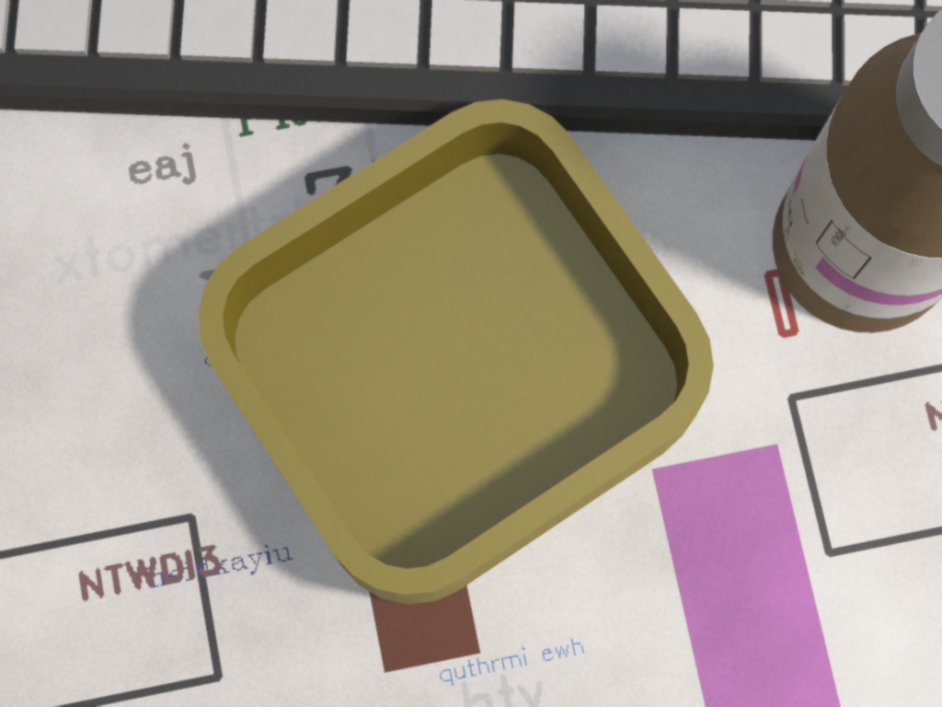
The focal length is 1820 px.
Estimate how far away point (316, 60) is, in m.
0.417
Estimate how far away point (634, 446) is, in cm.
39.0
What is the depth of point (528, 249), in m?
0.422
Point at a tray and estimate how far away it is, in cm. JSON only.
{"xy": [455, 349], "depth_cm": 41.6}
